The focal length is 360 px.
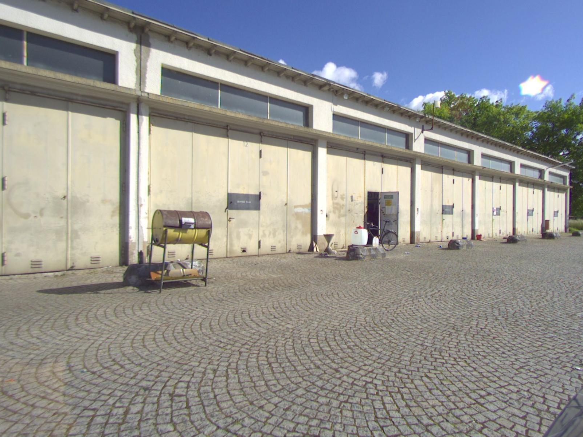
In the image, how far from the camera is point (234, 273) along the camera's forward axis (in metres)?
7.91

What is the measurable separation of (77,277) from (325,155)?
8.14 m

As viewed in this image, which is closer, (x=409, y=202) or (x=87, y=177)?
(x=87, y=177)

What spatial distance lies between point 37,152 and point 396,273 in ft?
26.3

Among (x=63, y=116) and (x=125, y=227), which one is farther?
(x=125, y=227)

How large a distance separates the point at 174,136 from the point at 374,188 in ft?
26.9

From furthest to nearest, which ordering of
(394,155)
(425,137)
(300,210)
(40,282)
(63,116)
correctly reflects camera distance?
1. (425,137)
2. (394,155)
3. (300,210)
4. (63,116)
5. (40,282)

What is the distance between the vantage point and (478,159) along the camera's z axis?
64.9ft

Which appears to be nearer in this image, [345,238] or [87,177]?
[87,177]

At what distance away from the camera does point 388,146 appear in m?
14.3

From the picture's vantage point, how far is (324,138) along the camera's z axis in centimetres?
1239

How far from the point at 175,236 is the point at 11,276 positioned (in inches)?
147

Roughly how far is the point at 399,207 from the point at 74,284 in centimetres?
1118

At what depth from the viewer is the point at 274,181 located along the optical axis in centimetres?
1127

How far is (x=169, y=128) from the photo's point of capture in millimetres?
9212

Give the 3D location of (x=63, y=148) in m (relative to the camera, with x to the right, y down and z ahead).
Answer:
(-4.86, -1.44, 7.78)

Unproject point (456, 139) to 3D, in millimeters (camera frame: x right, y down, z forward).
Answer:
(8355, -3851, 18164)

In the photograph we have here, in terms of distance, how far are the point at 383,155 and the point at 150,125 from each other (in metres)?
9.25

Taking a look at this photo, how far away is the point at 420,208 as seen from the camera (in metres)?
16.2

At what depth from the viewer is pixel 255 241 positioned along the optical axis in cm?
1088

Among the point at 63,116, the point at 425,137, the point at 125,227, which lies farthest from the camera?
the point at 425,137

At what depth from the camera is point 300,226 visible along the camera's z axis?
12.0m

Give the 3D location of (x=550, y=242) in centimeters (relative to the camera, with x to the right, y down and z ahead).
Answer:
(1313, 116, 1815)
